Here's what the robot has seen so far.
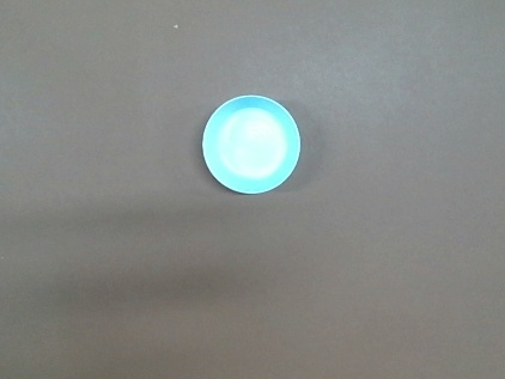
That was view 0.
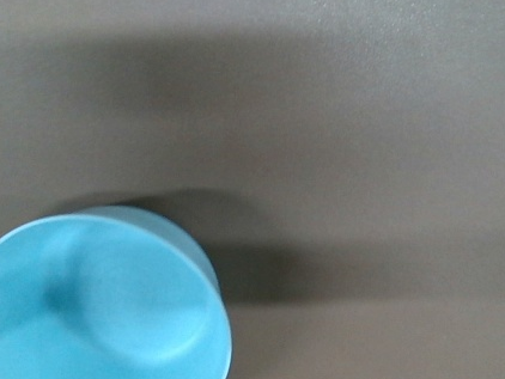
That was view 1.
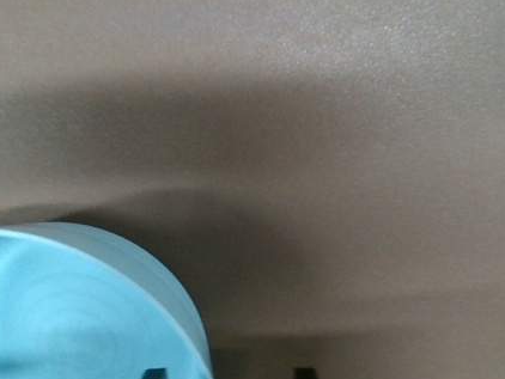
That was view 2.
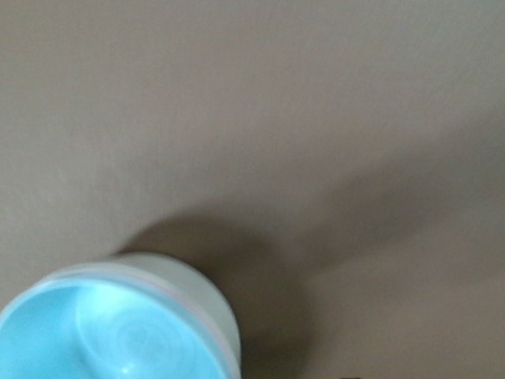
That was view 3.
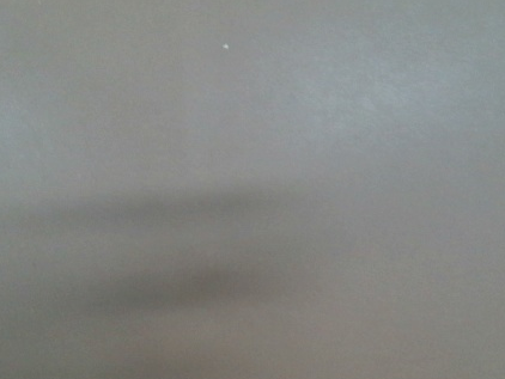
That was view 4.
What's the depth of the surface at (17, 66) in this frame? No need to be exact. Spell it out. fifty-four centimetres
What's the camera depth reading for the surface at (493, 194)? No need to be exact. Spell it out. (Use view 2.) fifteen centimetres
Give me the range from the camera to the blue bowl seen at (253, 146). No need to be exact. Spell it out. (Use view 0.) sixty-one centimetres
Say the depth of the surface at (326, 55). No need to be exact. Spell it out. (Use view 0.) sixty centimetres
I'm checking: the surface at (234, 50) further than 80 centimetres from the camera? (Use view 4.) no
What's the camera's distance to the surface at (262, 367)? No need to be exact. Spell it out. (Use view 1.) twenty-six centimetres
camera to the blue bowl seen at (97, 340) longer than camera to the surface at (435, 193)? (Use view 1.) yes
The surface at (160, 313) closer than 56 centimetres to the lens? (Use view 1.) yes
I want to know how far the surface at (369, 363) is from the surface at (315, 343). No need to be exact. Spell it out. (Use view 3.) three centimetres
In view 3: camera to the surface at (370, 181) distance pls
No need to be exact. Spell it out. twenty-two centimetres
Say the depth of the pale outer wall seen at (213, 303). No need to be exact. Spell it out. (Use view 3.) twenty-three centimetres
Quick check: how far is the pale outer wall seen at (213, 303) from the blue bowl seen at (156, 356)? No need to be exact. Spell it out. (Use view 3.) five centimetres
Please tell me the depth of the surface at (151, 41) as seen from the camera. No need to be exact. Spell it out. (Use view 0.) sixty-one centimetres
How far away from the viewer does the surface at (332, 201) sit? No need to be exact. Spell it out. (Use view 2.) sixteen centimetres
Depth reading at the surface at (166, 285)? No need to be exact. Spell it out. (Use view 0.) sixty-five centimetres
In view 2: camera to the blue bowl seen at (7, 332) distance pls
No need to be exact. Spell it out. eighteen centimetres
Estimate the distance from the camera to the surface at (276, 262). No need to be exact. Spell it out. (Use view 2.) sixteen centimetres
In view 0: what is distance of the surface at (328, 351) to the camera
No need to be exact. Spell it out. sixty-five centimetres
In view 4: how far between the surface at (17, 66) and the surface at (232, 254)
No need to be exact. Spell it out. thirty-three centimetres
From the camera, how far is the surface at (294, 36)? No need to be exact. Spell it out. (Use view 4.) fifty-one centimetres
